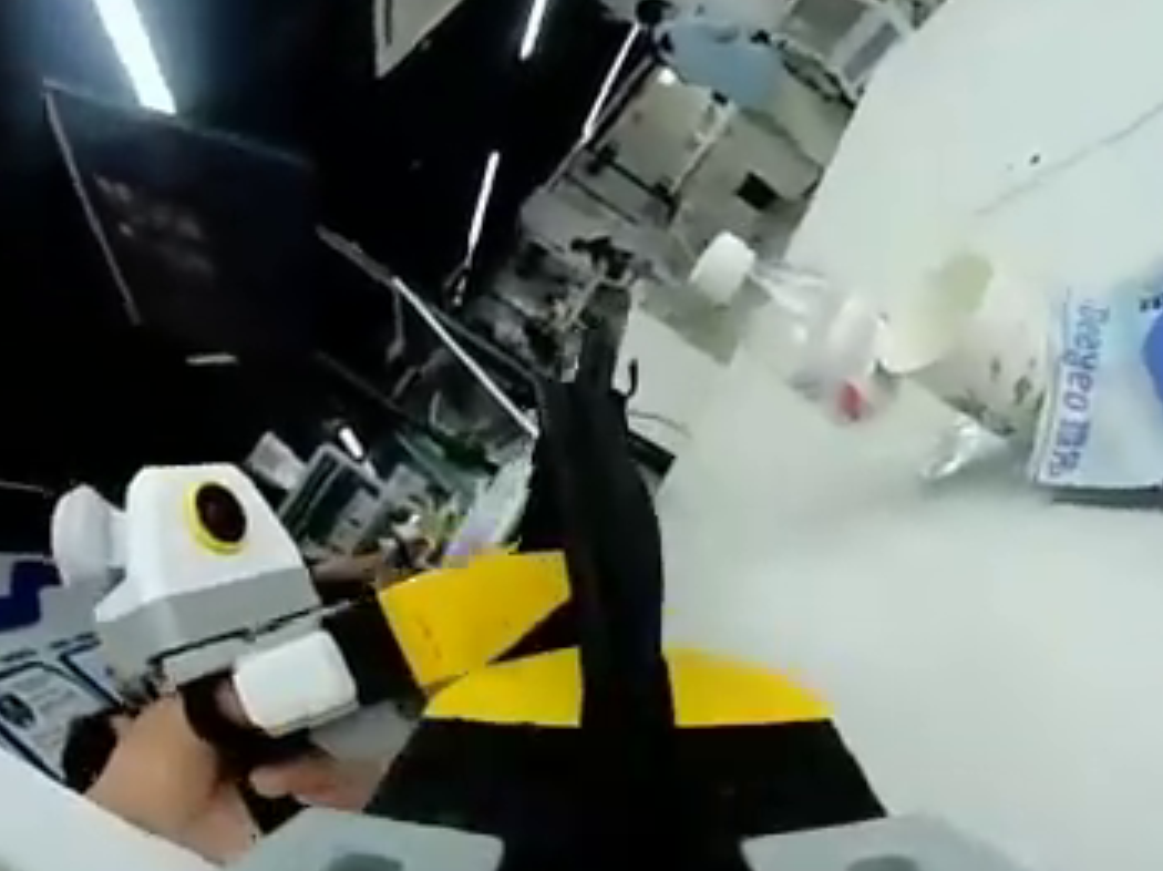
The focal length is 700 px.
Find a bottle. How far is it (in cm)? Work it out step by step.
Position in the image: (815, 330)
Edges: (710, 249), (892, 394)
Size in pixels = sqrt((892 - 710)**2 + (394 - 249)**2) = 233 px
True size ~ 11.6 cm
Depth = focal length * true size / size in pixels = 700 * 11.6 / 233 = 34.8 cm
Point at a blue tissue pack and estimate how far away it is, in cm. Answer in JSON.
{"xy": [1154, 380], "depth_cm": 22.3}
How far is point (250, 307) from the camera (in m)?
0.900
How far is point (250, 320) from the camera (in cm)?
93.7
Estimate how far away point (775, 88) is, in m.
3.560
